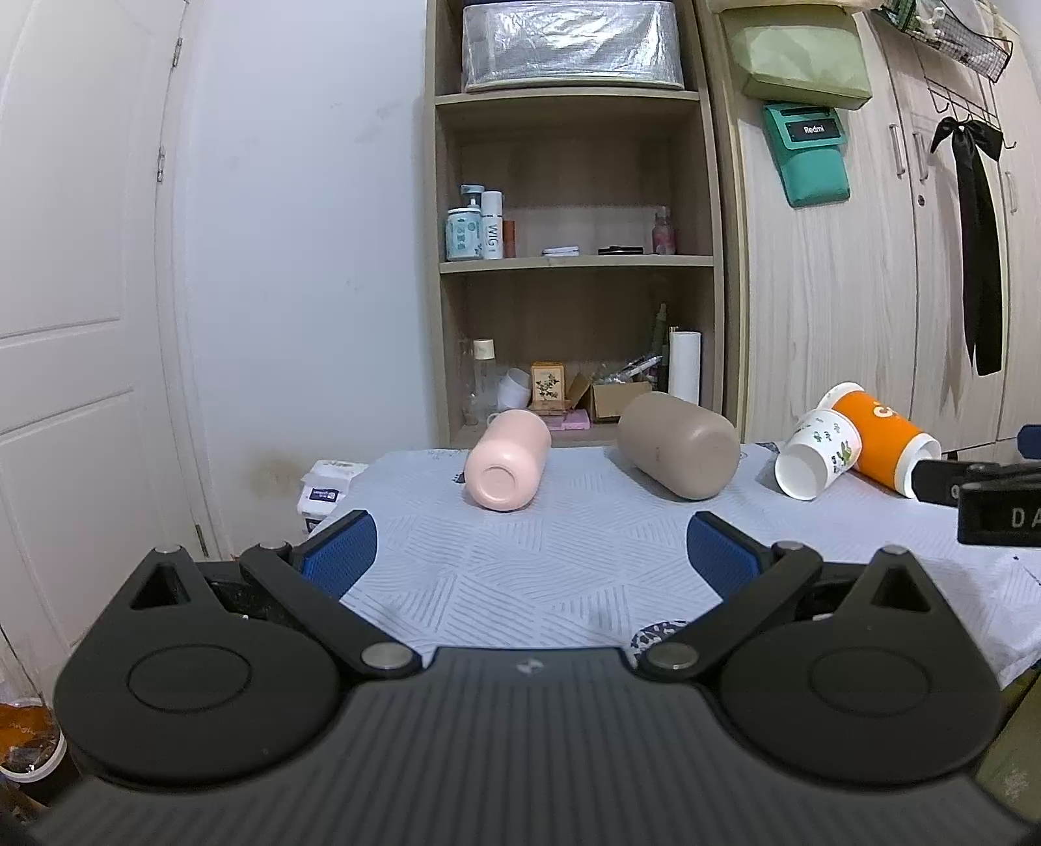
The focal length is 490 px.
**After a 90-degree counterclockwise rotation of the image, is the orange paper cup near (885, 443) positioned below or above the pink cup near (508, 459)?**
Above.

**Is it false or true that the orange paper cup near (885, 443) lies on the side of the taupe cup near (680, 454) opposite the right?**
False.

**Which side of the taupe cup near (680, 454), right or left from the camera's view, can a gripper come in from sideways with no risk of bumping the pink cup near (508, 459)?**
Right.

